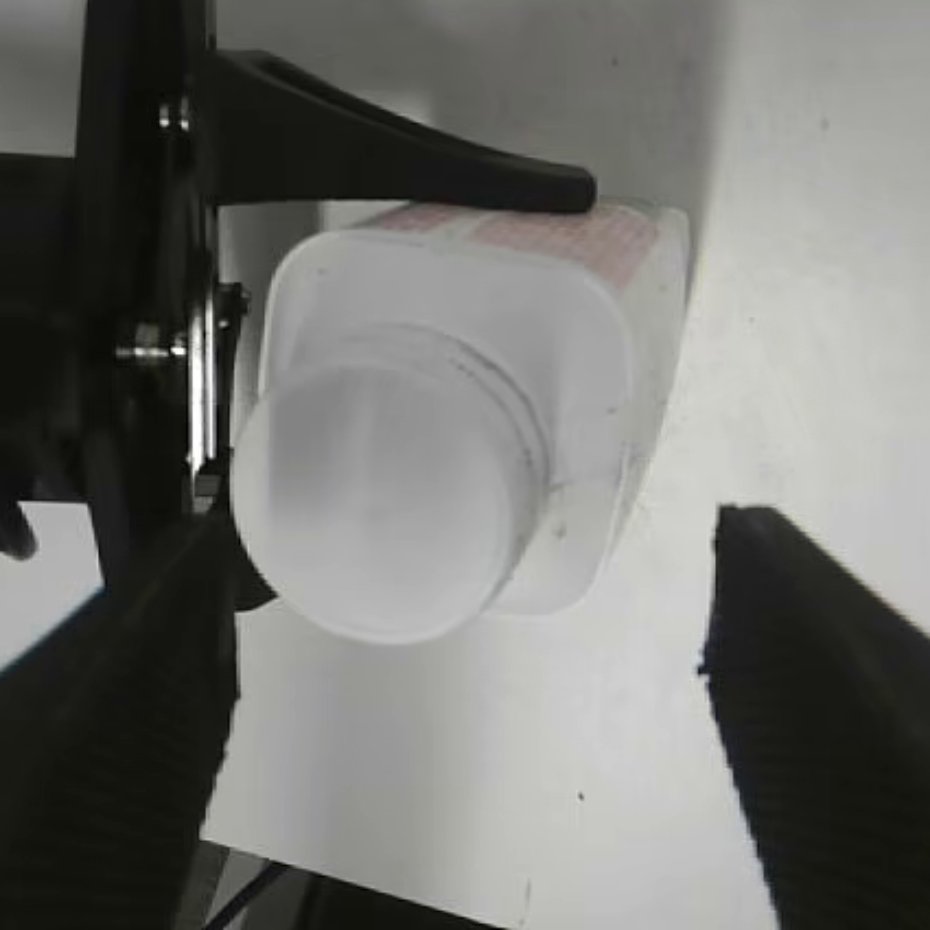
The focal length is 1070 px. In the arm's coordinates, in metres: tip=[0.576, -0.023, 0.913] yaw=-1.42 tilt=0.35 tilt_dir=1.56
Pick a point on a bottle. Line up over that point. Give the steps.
Bottle: pixel (451, 427)
Going straight down, the gripper lands at: (496, 552)
Offset right in the picture: about -0.007 m
Offset up in the picture: about 0.014 m
Picture right, in the arm's axes = (cos(yaw), sin(yaw)) = (cos(-1.42), sin(-1.42)) = (0.150, -0.989)
Picture up, in the arm's axes = (-sin(yaw), cos(yaw)) = (0.989, 0.150)
Move = offset right * picture right + offset up * picture up = -0.007 * (0.150, -0.989) + 0.014 * (0.989, 0.150) = (0.013, 0.009) m
New position = tip + move = (0.576, -0.023) + (0.013, 0.009) = (0.589, -0.014) m
Length of the move = sqrt(0.013^2 + 0.009^2) = 0.016 m
Lined up before moving (within 0.02 m)? 0.016 < 0.02, so yes
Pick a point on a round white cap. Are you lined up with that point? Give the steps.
Round white cap: pixel (388, 469)
Going straight down, the gripper lands at: (496, 552)
Offset right in the picture: about -0.014 m
Offset up in the picture: about 0.008 m
Picture right, in the arm's axes = (cos(yaw), sin(yaw)) = (cos(-1.42), sin(-1.42)) = (0.150, -0.989)
Picture up, in the arm's axes = (-sin(yaw), cos(yaw)) = (0.989, 0.150)
Move = offset right * picture right + offset up * picture up = -0.014 * (0.150, -0.989) + 0.008 * (0.989, 0.150) = (0.006, 0.015) m
New position = tip + move = (0.576, -0.023) + (0.006, 0.015) = (0.582, -0.008) m
Length of the move = sqrt(0.006^2 + 0.015^2) = 0.016 m
Lined up (within 0.02 m)? 0.016 < 0.02, so yes
